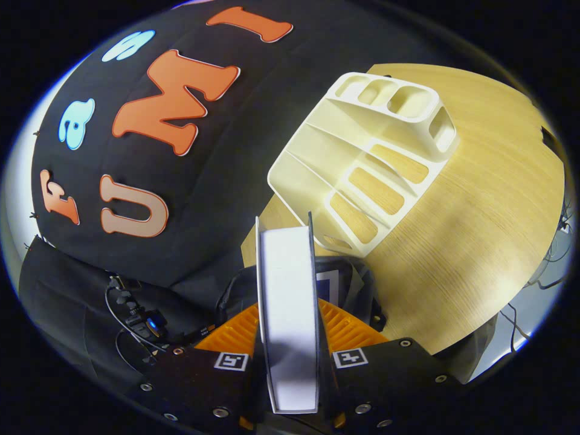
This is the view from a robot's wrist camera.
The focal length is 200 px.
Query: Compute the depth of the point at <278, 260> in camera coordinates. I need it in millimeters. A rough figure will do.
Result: 117 millimeters
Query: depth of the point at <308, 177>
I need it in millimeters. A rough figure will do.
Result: 463 millimeters
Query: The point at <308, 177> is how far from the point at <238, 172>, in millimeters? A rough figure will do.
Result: 298 millimeters
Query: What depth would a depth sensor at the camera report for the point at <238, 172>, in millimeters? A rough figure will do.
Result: 646 millimeters
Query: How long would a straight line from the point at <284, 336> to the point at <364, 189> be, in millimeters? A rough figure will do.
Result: 412 millimeters
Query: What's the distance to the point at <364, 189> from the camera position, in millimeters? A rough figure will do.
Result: 432 millimeters
